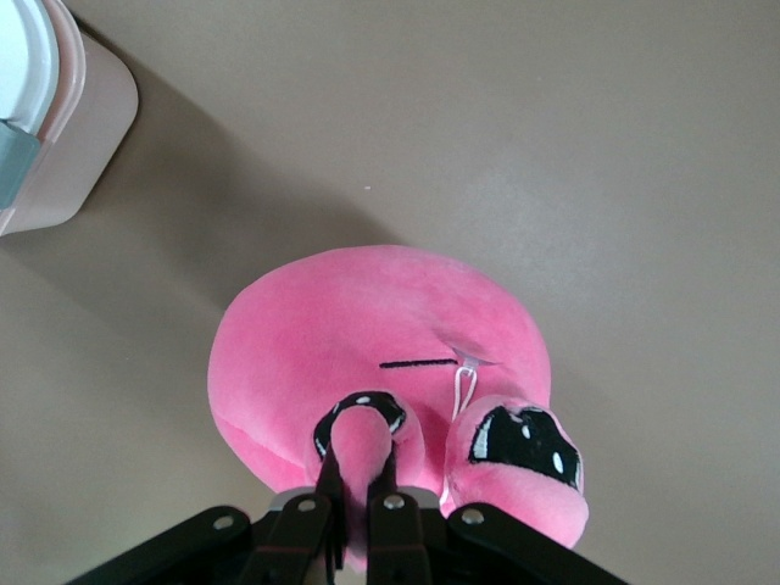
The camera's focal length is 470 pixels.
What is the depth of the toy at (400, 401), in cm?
21.3
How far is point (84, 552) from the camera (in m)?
0.603
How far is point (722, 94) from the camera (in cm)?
46.3
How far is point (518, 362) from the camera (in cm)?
21.0
